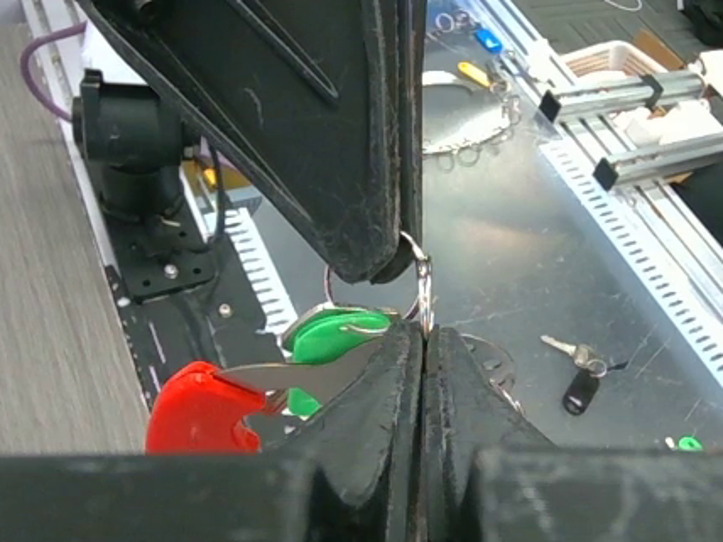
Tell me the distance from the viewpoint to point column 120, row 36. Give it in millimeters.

It's roughly 151 mm from the lens.

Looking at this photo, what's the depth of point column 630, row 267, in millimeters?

Estimated at 709 mm.

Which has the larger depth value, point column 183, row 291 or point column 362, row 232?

Point column 183, row 291 is the more distant one.

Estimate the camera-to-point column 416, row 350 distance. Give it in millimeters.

Approximately 124 mm.

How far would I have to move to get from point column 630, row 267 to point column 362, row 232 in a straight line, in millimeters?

Looks like 625 mm.

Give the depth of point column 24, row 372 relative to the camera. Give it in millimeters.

It's roughly 543 mm from the lens.

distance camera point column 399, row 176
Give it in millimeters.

I'd say 148 mm.

